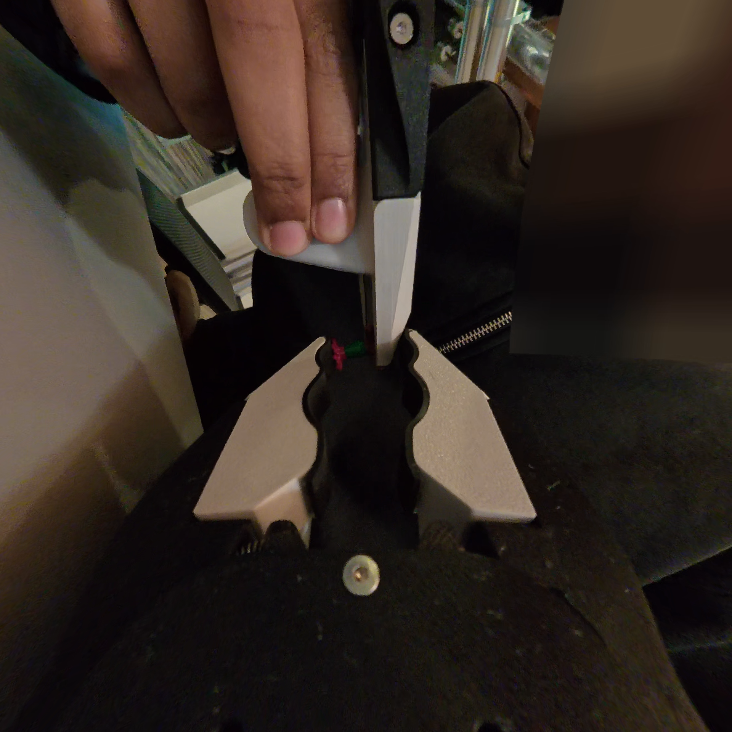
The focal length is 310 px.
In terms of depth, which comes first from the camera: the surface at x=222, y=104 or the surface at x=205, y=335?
surface at x=222, y=104
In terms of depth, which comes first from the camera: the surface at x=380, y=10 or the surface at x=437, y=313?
surface at x=380, y=10
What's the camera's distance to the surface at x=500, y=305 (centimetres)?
19.1
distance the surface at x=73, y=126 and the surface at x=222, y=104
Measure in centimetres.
15.1
